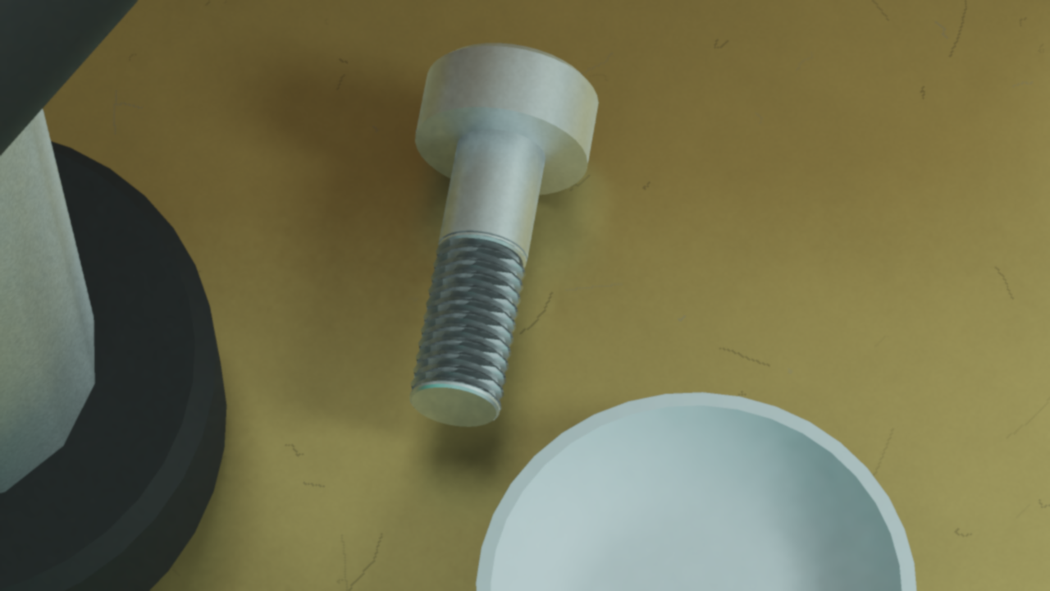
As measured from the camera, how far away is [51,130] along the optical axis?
0.943 meters

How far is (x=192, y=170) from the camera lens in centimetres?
93.7

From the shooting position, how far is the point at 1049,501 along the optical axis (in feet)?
2.939

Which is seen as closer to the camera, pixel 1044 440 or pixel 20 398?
pixel 20 398

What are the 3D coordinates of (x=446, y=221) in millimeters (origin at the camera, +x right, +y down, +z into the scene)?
(-17, -16, 903)

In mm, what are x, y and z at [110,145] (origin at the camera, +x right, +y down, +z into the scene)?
(-92, -33, 941)

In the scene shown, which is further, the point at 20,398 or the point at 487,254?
the point at 487,254

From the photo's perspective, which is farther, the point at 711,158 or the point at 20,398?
the point at 711,158

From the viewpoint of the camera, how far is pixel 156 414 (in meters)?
0.871

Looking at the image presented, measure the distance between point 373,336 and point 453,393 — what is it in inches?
1.62

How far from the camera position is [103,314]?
0.882m

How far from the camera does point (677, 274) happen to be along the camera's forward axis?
0.923 metres

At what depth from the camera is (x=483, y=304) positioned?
88.9 centimetres

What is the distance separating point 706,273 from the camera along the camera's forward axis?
0.923m

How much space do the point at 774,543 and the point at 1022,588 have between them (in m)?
0.053

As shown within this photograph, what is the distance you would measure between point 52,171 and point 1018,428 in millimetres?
222

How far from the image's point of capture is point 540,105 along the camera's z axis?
90.2 centimetres

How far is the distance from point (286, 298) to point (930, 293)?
140mm

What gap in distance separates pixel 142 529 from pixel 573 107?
0.435 ft

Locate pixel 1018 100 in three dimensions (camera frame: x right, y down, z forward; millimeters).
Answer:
(110, -43, 941)

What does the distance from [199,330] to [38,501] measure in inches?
1.99
